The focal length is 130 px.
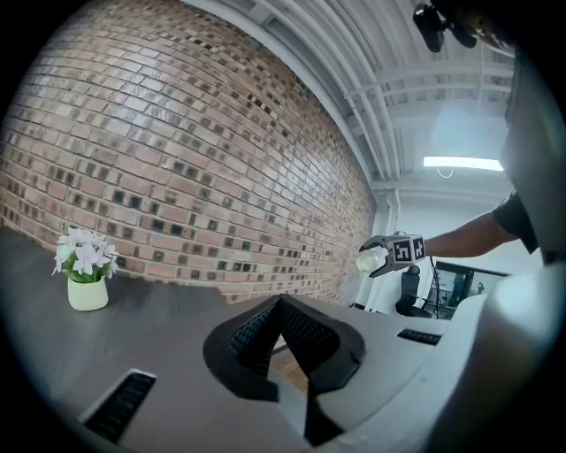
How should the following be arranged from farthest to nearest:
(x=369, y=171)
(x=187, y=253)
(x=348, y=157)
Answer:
(x=369, y=171), (x=348, y=157), (x=187, y=253)

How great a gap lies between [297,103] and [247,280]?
126.9cm

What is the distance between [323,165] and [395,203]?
209.4 cm

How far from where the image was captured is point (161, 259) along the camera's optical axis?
0.424 m

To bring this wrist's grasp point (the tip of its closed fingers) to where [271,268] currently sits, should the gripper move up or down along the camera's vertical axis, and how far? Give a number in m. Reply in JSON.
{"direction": "down", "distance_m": 0.215}

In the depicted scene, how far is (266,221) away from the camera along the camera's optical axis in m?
0.755

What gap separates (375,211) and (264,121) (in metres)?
2.901

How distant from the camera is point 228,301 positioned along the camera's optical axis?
2.119 ft

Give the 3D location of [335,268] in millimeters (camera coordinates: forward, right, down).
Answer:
(1489, 628, 505)

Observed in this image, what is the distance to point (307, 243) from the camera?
103.7cm

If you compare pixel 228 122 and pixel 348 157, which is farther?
pixel 348 157

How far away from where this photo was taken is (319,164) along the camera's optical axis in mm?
1028

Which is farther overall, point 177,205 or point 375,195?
point 375,195

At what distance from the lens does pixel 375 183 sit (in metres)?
2.081

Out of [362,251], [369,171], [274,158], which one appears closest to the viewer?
[362,251]

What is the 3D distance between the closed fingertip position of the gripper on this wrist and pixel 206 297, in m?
0.545

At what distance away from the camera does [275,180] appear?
29.84 inches

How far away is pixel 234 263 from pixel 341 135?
5.377 ft

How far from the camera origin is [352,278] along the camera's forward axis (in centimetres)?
203.4

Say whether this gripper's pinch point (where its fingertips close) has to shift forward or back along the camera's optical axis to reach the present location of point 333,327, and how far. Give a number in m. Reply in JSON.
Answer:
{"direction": "back", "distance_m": 0.058}

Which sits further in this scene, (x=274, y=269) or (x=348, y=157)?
(x=348, y=157)

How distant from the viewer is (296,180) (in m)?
0.874

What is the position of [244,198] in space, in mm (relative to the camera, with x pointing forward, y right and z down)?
(647, -192, -138)

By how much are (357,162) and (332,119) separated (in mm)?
763

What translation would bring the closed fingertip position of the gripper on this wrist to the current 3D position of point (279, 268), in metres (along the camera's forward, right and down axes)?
(0.761, -0.028, 0.231)

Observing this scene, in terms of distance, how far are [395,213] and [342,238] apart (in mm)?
1664

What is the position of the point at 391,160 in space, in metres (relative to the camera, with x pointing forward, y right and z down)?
(1.550, 1.619, -0.981)
